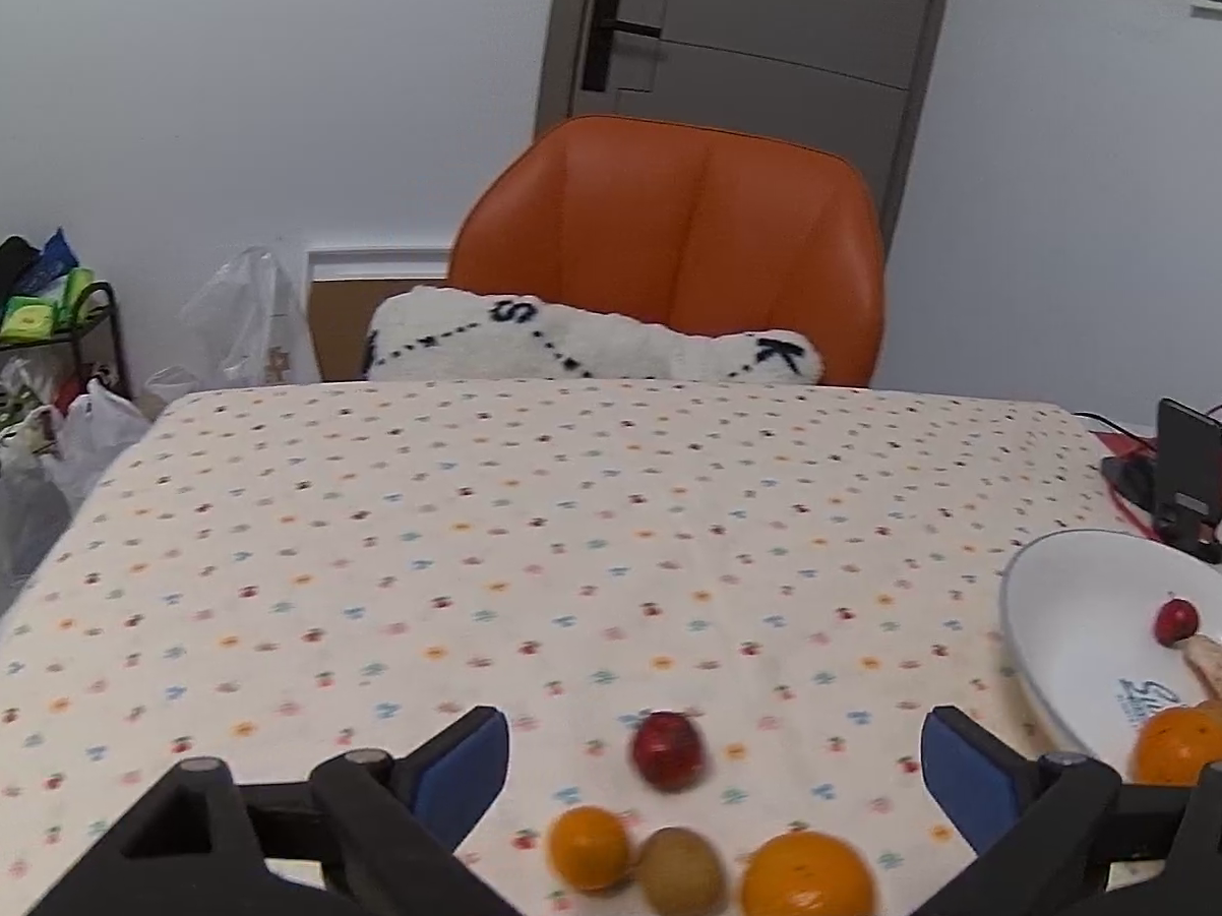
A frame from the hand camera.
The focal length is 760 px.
Which has more distance from the camera: the white plate or the small dark red apple seen at x=666, y=750? Reply in plain English.
=> That's the white plate.
what's the real distance the small dark red apple seen at x=666, y=750 to the dark red fruit seen at x=1174, y=622
A rough figure will do. Reply in plain English.
=> About 11 in, straight-line.
Estimate the small dark red apple seen at x=666, y=750's real width, not how big it looks in the image. A rough figure will do. Reply in plain English.
=> Roughly 1 in.
What's the depth to the dark red fruit seen at x=1174, y=622? A rough figure will do. Reply in plain English.
=> It's roughly 13 in from the lens.
